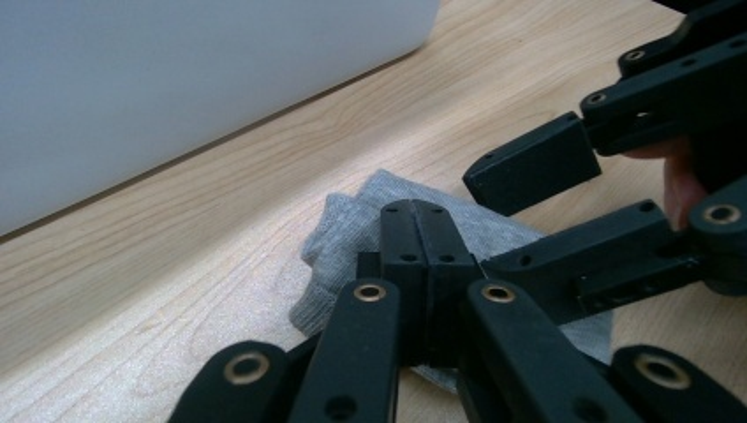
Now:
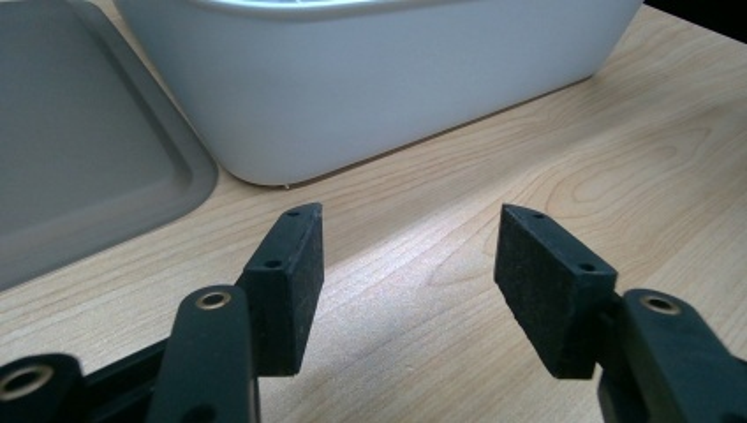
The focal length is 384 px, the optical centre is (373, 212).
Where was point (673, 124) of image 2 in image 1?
[511, 109]
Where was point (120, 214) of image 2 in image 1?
out of view
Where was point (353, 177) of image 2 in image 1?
out of view
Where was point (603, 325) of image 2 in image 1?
on the gripper
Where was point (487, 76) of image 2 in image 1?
[185, 87]
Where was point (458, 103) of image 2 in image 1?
[150, 131]
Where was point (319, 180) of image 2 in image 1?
out of view
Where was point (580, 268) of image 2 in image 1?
on the gripper
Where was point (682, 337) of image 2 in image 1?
on the gripper
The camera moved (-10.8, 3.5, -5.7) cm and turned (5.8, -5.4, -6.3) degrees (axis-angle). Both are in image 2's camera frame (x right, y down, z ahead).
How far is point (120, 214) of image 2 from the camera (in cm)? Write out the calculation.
Match in image 1: out of view, so can't triangulate
Depth by eye: about 15.1 cm
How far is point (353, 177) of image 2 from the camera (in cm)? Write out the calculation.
Match in image 1: out of view, so can't triangulate
Depth by eye: about 18.3 cm
